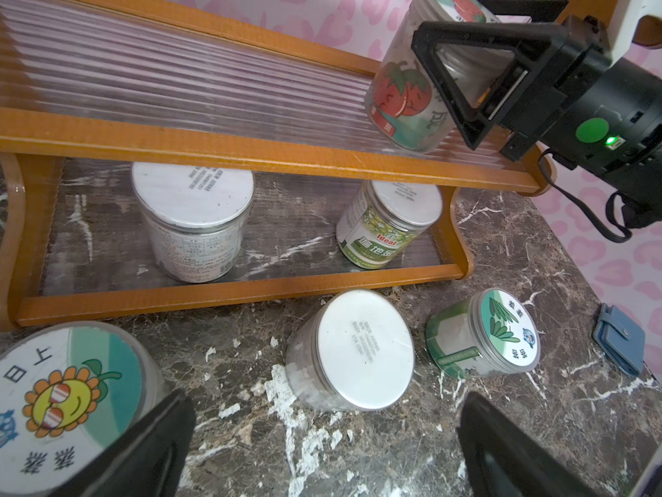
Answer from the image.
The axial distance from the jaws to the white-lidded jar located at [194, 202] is 12.5 centimeters.
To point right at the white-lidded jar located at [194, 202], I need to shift 9.1 centimeters to the left and 2.7 centimeters up.
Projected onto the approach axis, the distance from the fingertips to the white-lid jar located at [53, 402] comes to 3.5 centimeters.
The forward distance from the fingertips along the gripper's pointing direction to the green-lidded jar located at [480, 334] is 15.4 centimeters.
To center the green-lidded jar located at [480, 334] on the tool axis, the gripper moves 16.1 centimeters to the right and 11.5 centimeters down.
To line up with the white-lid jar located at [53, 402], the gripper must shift left.
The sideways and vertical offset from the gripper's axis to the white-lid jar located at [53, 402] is 14.6 centimeters to the left and 4.9 centimeters down.
